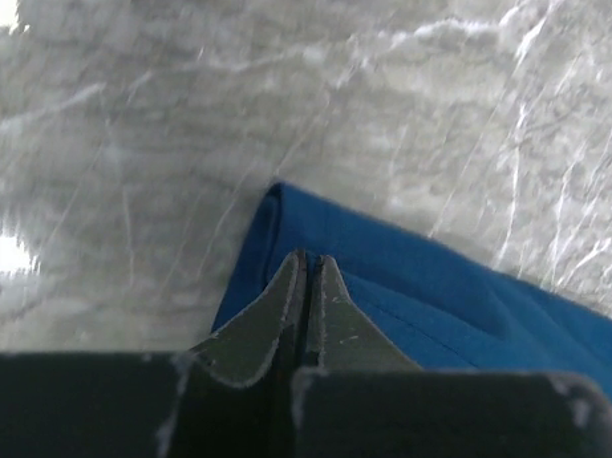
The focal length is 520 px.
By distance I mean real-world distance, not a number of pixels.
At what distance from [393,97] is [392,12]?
1.26 inches

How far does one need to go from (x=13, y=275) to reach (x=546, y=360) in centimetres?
25.2

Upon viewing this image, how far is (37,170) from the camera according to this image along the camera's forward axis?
166 millimetres

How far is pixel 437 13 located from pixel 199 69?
0.096 metres

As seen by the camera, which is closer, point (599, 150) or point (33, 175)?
point (33, 175)

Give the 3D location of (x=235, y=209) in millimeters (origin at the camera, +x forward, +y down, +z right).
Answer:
(194, -8, -26)

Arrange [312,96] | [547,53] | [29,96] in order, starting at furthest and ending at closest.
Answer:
[547,53]
[312,96]
[29,96]

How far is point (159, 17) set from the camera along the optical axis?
6.42 inches

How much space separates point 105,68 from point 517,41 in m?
0.165

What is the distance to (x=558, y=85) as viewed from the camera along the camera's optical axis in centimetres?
23.2

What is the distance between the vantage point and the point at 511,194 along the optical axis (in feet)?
0.797

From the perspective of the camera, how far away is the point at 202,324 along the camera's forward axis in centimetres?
20.5

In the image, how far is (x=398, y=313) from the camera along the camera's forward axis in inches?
9.17

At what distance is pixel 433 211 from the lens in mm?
229

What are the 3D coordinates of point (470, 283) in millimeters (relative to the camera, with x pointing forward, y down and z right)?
(244, 26, 78)

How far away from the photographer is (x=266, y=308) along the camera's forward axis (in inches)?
4.03

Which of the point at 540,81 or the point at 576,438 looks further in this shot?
the point at 540,81

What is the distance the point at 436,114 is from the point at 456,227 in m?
0.055

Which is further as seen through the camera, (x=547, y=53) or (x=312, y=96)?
(x=547, y=53)

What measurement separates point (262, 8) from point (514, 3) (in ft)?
0.362

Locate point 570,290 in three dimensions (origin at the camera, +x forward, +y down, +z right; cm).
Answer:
(28.3, 3.4, 14.8)

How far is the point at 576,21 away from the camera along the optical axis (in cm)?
22.4

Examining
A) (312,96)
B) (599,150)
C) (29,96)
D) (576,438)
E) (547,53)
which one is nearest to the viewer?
(576,438)
